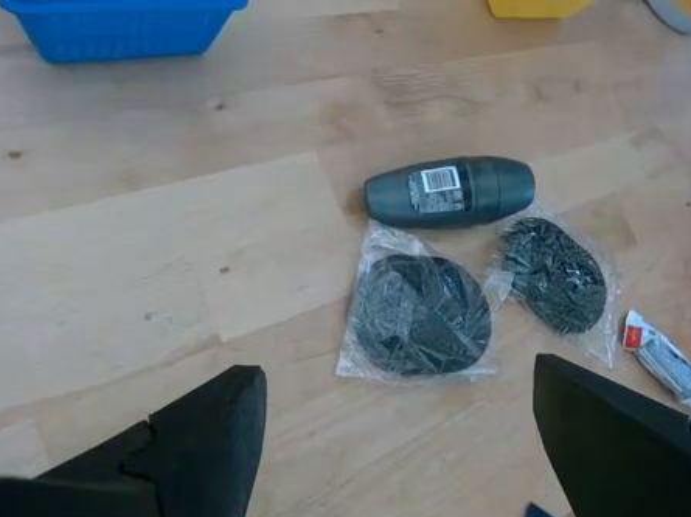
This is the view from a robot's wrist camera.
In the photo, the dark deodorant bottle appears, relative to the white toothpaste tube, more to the left.
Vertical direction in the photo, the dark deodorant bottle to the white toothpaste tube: down.
